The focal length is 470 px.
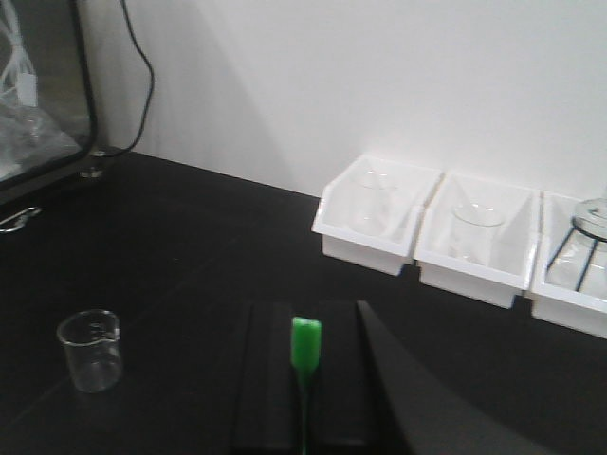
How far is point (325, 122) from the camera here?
2.990 ft

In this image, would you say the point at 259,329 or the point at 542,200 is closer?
the point at 259,329

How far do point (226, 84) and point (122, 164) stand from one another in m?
0.32

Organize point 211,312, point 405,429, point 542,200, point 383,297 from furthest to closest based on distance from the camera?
point 542,200 → point 383,297 → point 211,312 → point 405,429

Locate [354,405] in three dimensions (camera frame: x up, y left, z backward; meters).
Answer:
(-0.032, -0.008, -0.077)

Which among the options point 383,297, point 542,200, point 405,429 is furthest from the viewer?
point 542,200

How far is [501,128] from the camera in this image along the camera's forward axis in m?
0.78

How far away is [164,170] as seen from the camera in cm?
106.8

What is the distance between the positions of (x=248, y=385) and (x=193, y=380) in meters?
0.49

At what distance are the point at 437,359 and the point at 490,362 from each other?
6.5 centimetres

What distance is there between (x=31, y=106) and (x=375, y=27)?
623 millimetres

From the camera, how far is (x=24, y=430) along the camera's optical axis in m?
0.47

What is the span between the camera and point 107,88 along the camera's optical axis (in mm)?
1112

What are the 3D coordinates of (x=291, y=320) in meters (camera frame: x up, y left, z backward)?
(-0.025, 0.002, -0.105)

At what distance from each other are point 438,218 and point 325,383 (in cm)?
65.5

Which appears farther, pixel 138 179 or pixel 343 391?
pixel 138 179

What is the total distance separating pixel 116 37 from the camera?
104.1 centimetres

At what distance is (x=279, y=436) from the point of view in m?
0.08

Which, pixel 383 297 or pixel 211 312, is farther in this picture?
pixel 383 297

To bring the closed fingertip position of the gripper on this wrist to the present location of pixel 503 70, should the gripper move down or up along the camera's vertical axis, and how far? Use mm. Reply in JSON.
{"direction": "up", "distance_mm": 254}

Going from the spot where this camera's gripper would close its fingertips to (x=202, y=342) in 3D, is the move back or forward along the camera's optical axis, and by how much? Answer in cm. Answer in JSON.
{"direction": "forward", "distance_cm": 47.0}

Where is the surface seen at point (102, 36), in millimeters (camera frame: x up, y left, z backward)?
(396, 448, -1061)

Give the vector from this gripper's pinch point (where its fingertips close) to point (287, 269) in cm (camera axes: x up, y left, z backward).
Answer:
(-6.1, 2.3, -61.5)

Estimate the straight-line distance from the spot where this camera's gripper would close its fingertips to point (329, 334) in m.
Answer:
0.02

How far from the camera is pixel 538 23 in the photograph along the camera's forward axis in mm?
700

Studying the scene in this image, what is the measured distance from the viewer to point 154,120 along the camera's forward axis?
1090 mm

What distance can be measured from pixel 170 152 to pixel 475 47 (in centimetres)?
69.8
